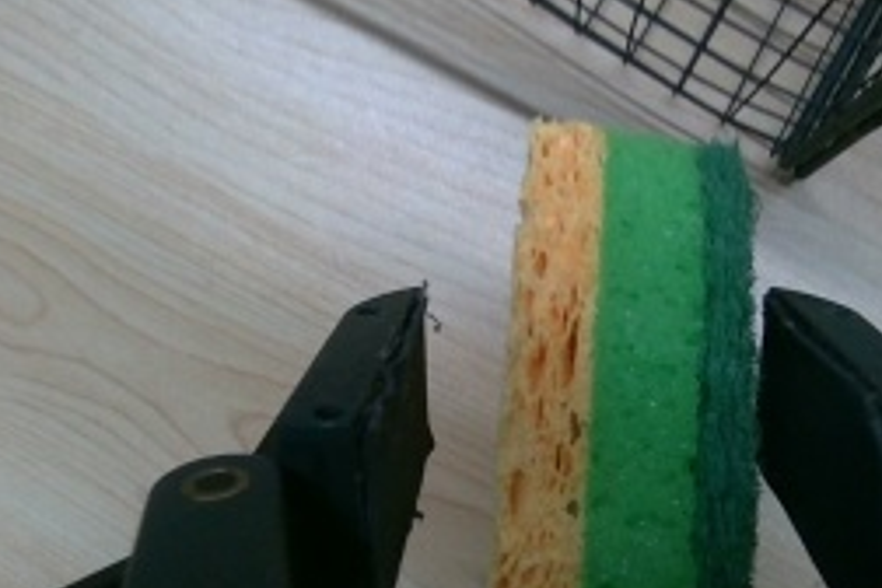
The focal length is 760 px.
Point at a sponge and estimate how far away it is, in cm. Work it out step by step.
Location: (628, 512)
Edge pixels: (502, 417), (753, 431)
Apparent size = sqrt((753 - 502)^2 + (431 - 417)^2) = 251 px
True size: about 2.6 cm
Depth = focal length * true size / apparent size = 760 * 2.6 / 251 = 7.9 cm
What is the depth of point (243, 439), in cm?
17.5
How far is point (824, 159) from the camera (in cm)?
15.5
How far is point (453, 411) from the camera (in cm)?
17.4
